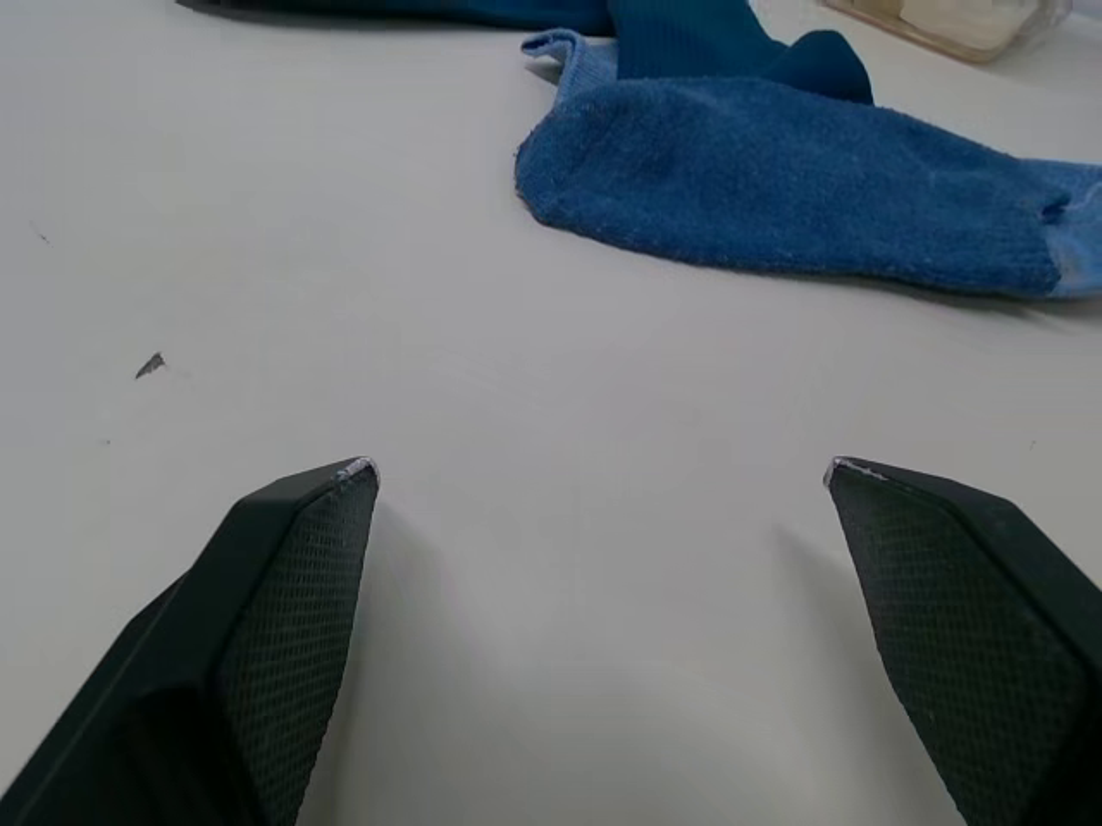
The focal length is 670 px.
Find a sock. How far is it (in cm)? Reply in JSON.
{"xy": [672, 38], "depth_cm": 25.4}
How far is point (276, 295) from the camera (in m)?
0.141
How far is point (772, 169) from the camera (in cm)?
20.1
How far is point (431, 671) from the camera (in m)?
0.096
